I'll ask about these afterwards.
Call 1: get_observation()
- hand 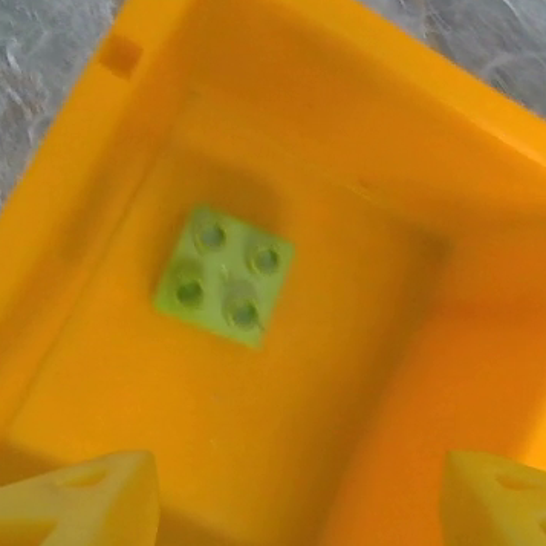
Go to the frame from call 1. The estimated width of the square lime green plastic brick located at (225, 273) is 3.3 cm.
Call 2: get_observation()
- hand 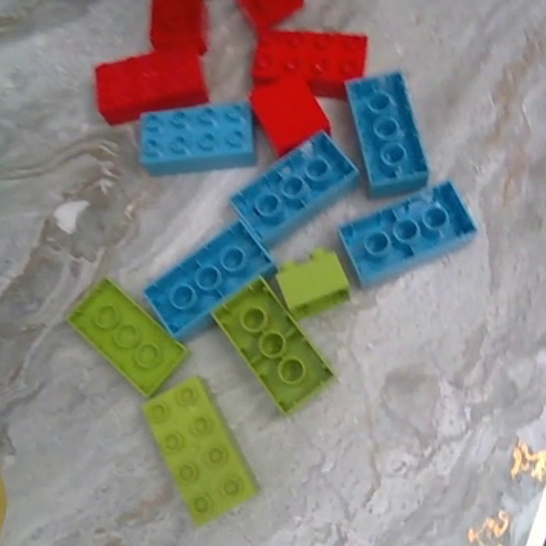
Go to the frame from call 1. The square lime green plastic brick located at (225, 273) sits 17.4 cm from the camera.
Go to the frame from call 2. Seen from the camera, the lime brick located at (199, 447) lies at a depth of 28.8 cm.
